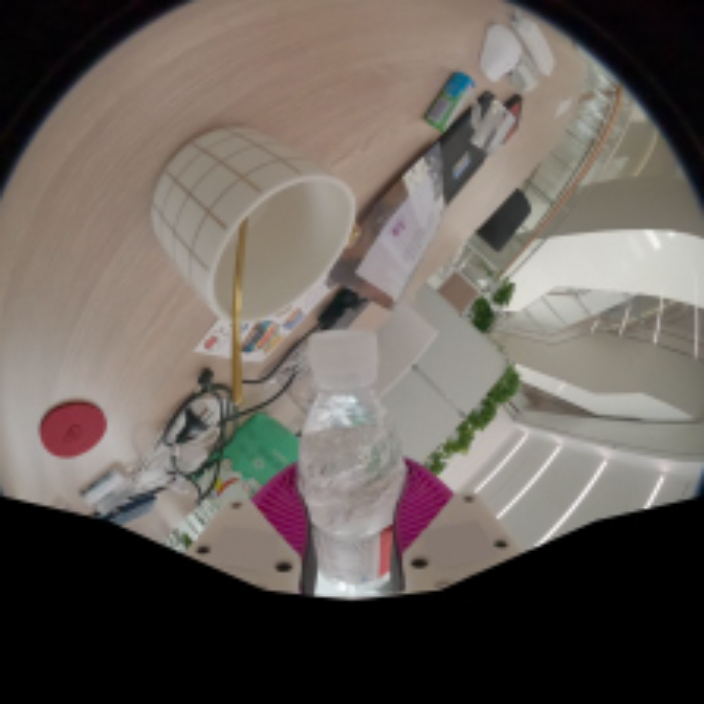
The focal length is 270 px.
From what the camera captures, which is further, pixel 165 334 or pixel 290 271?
pixel 165 334

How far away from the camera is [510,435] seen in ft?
22.648

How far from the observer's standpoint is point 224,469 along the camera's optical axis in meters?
0.456

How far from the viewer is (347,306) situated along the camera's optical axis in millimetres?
388

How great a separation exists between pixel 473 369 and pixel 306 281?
2740mm

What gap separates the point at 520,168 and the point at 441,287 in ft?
7.098

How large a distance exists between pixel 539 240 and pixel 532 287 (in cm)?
121.0

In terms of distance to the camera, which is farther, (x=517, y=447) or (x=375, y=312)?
(x=517, y=447)

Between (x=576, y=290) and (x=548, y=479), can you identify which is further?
(x=548, y=479)

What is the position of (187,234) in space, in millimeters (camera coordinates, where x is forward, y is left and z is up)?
(84, 64, 45)

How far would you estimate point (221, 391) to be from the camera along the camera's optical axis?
319 millimetres

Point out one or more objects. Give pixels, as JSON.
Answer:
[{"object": "small red disc", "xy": [64, 422]}, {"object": "white cup", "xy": [262, 209]}, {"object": "clear plastic water bottle", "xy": [350, 473]}]

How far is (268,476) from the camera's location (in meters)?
0.461

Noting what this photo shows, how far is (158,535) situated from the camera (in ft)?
2.001

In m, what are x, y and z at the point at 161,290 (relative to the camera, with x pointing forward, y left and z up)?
(0.148, 0.129, 0.040)

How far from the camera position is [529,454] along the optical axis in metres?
5.891

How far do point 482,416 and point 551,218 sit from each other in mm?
3083

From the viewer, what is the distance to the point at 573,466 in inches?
173.48
